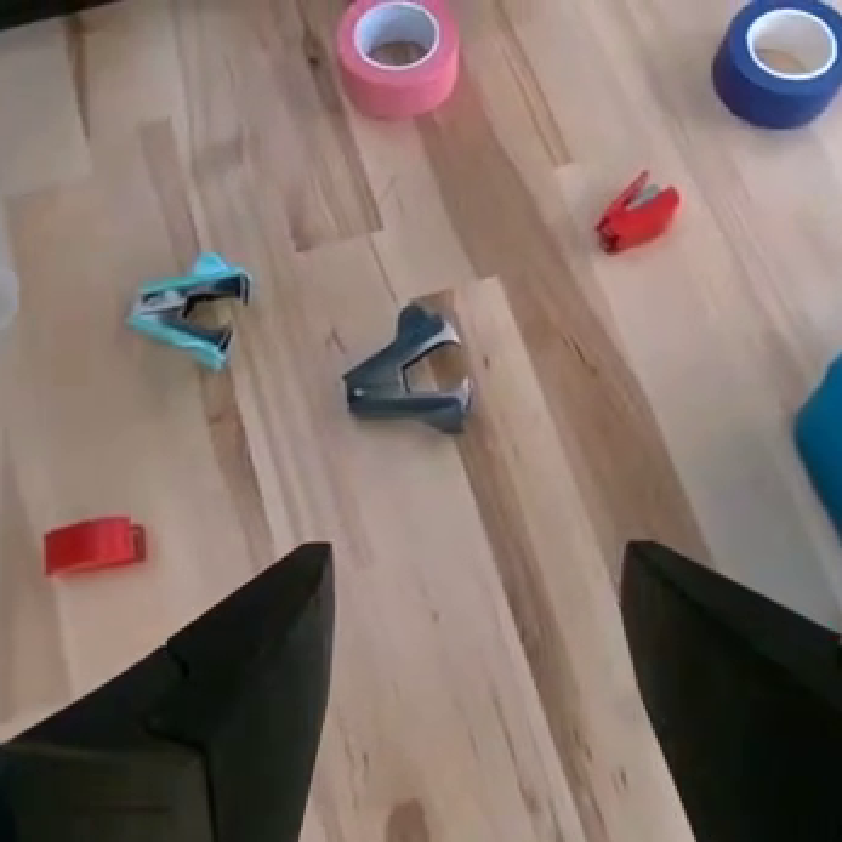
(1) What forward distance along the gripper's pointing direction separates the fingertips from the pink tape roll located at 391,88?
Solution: Around 323 millimetres forward.
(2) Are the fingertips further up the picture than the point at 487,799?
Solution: Yes.
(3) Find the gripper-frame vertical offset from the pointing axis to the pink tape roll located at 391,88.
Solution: It's 82 millimetres up in the gripper's frame.
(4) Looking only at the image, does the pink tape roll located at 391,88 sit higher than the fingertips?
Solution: Yes.
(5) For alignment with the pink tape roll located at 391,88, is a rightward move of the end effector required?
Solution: No
